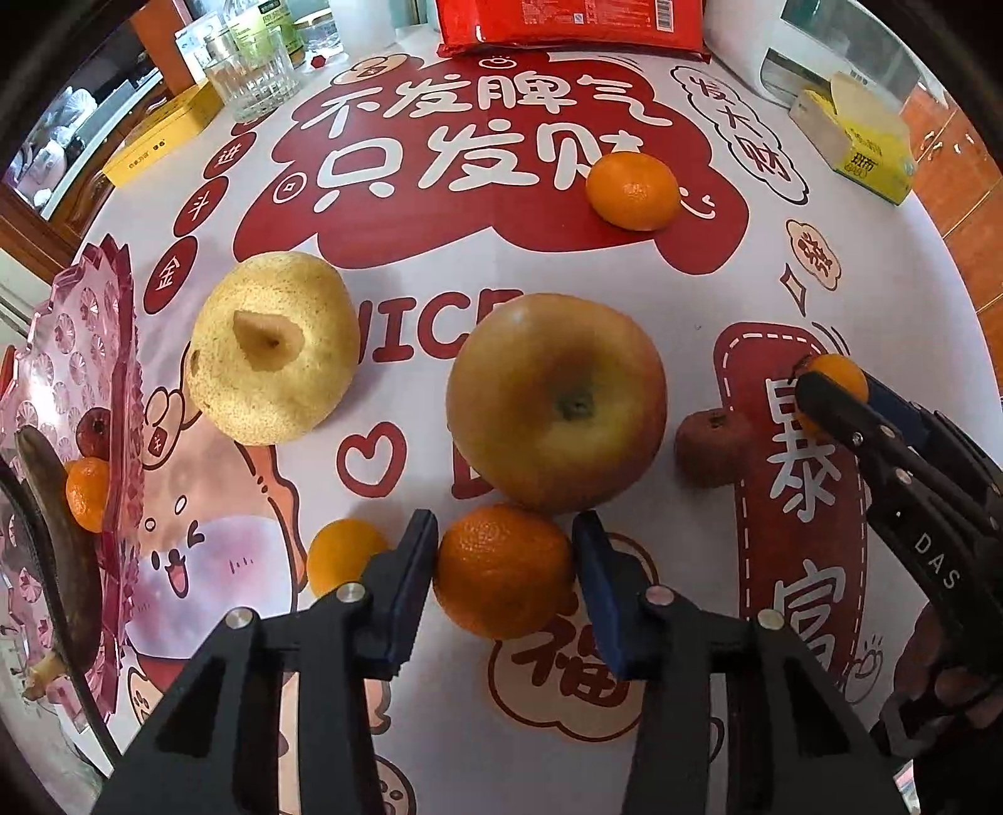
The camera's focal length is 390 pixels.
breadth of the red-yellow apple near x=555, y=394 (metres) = 0.060
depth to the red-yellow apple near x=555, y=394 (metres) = 0.094
